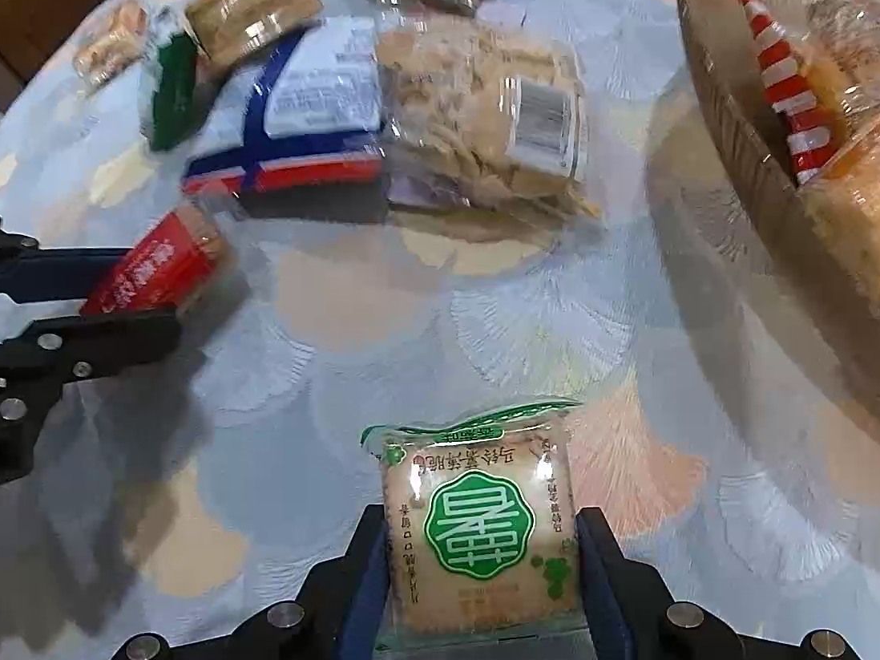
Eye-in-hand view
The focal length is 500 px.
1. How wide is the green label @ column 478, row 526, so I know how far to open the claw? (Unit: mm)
I'd put it at 23 millimeters.
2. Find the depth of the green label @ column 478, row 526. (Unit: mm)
Estimated at 105 millimeters.
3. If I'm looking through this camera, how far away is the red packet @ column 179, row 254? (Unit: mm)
Maybe 135 millimeters.
